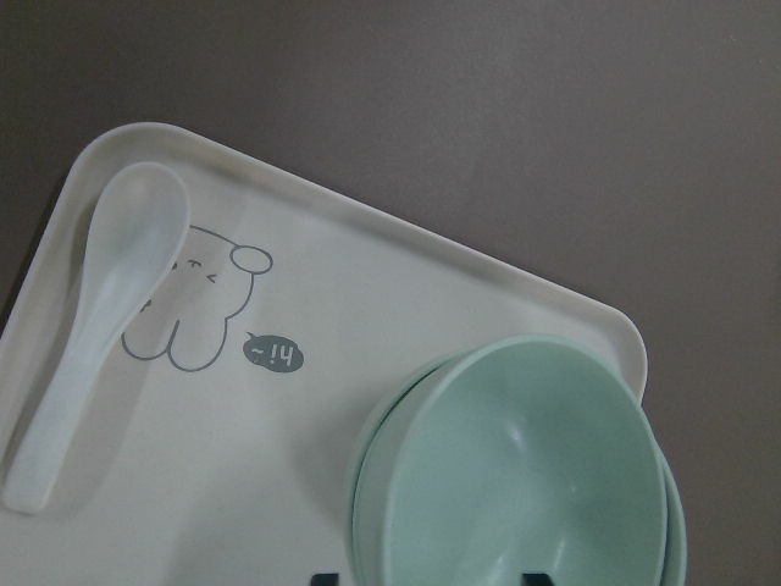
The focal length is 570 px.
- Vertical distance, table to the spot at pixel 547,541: 0.016m
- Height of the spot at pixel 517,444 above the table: 0.016m
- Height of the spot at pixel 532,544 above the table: 0.016m
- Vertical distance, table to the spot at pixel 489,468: 0.015m
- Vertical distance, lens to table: 0.271m
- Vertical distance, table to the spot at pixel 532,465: 0.016m
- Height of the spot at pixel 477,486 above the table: 0.015m
